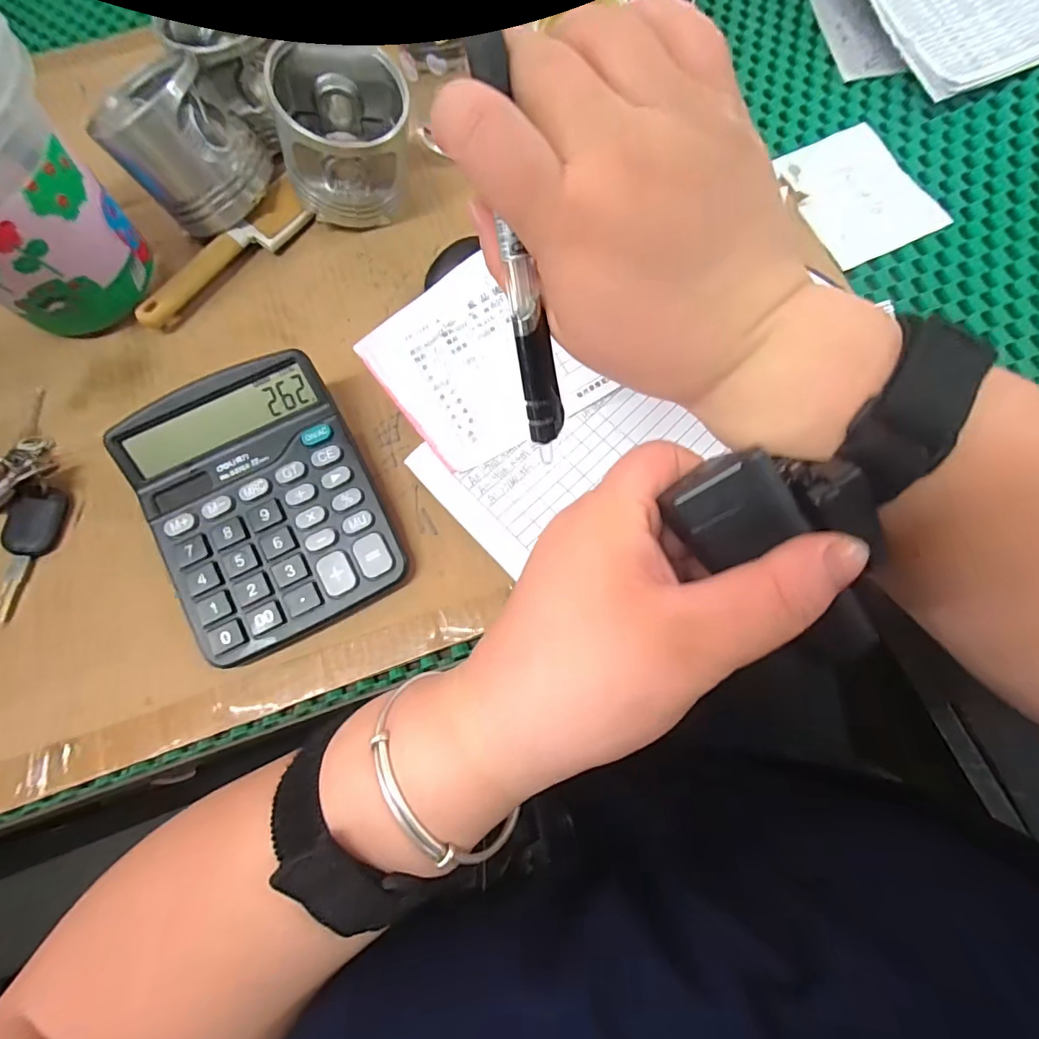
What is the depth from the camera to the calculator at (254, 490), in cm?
26.9
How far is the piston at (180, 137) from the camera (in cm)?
32.4
